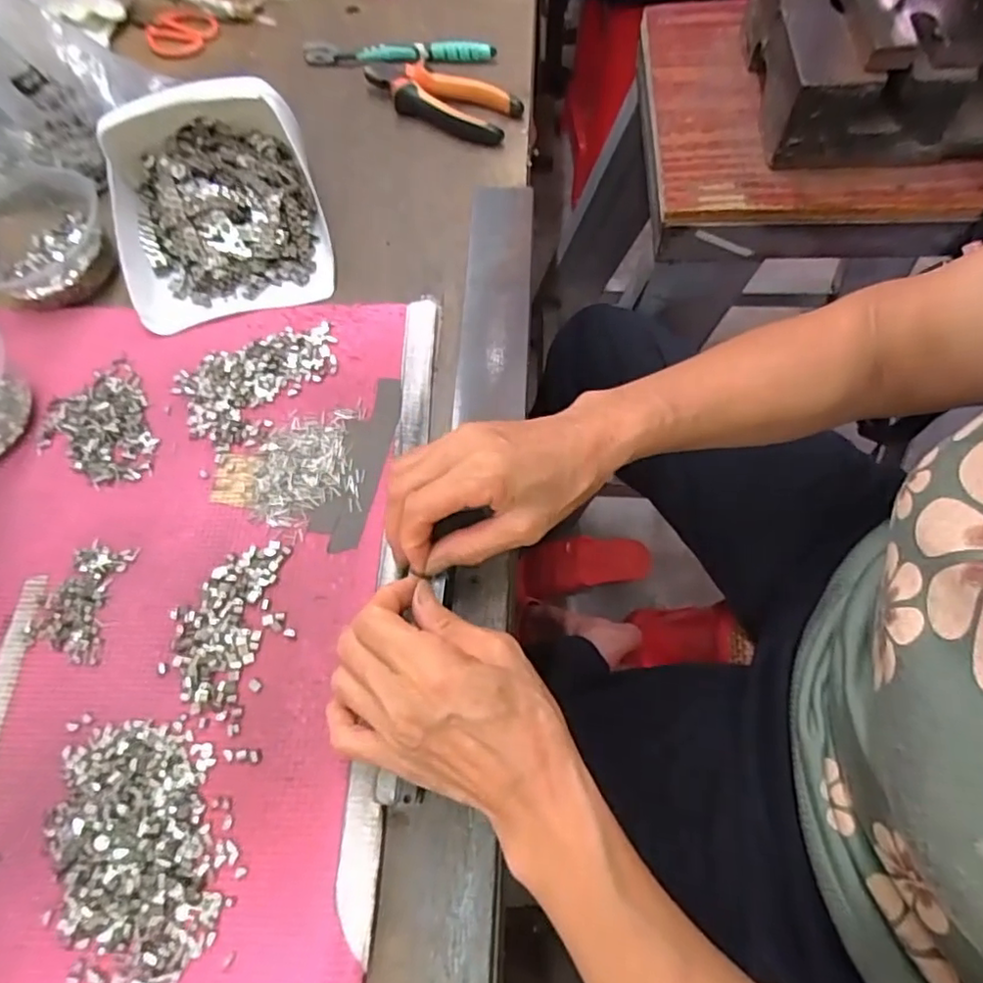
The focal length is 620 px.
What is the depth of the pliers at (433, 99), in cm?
56.1
